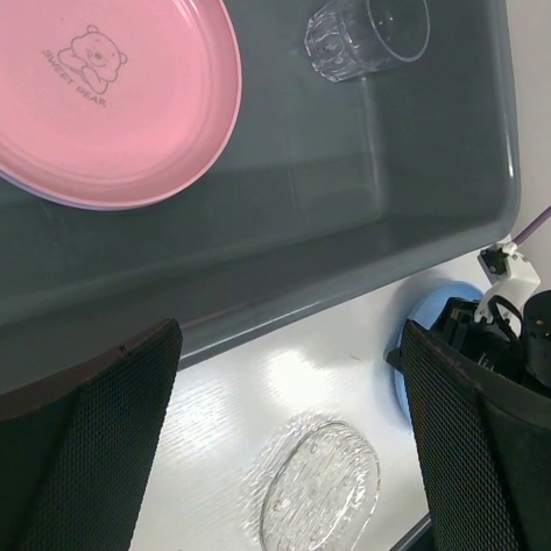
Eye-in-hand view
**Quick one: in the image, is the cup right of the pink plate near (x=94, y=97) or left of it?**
right

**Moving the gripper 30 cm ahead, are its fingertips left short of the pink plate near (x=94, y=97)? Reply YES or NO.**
NO

